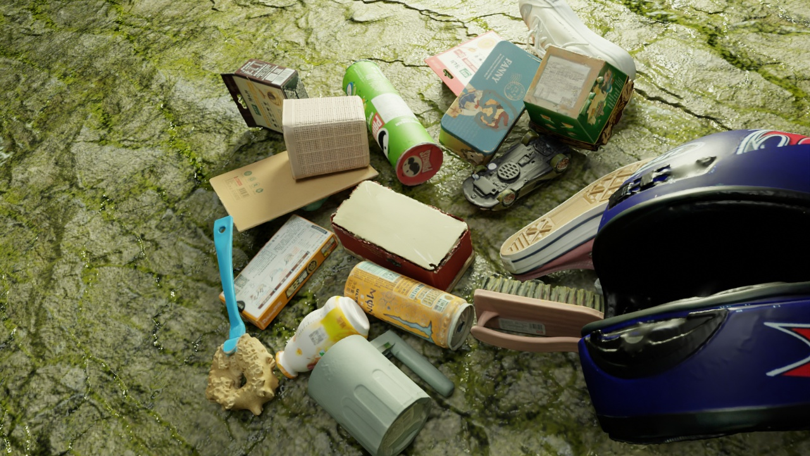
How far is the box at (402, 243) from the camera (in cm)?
71.8
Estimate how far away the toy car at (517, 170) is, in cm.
76.4
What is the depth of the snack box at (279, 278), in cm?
75.7
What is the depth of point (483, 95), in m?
0.78
